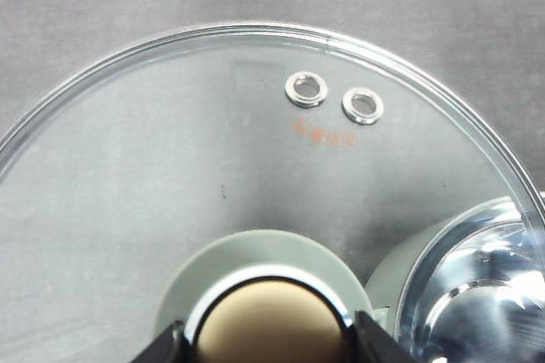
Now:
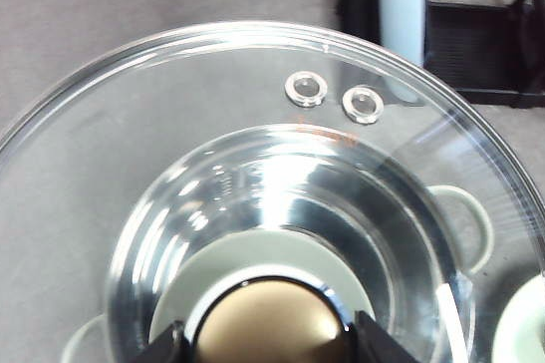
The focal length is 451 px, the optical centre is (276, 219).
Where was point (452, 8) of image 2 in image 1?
out of view
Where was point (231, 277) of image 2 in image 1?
moved
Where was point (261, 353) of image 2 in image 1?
moved
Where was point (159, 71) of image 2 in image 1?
out of view
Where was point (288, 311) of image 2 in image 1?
moved
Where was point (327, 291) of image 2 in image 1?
moved
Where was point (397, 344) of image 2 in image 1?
on the gripper
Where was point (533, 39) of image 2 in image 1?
out of view
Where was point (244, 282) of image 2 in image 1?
moved
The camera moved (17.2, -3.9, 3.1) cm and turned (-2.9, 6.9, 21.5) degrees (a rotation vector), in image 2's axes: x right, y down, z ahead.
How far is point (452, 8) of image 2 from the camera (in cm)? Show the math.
Same point in image 1: out of view, so can't triangulate
Depth ≈ 51.0 cm
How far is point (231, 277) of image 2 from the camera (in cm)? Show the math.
Same point in image 1: it moved, so can't triangulate
Depth ≈ 11.7 cm
